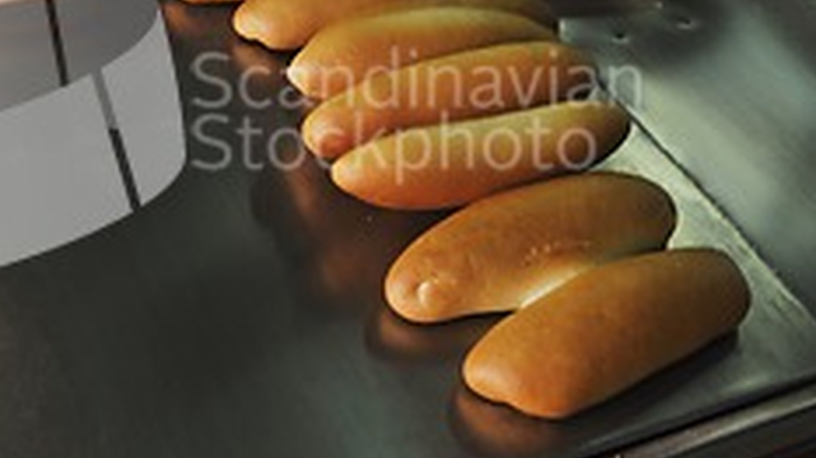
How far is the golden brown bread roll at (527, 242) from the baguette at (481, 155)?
0.11 m.

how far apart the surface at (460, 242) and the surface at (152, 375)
0.24 m.

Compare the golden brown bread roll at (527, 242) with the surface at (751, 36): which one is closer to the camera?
The golden brown bread roll at (527, 242).

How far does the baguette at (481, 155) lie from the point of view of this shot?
1.45 m.

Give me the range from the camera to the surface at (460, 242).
1.38 m.

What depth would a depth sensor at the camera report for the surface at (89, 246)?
1.49 m.

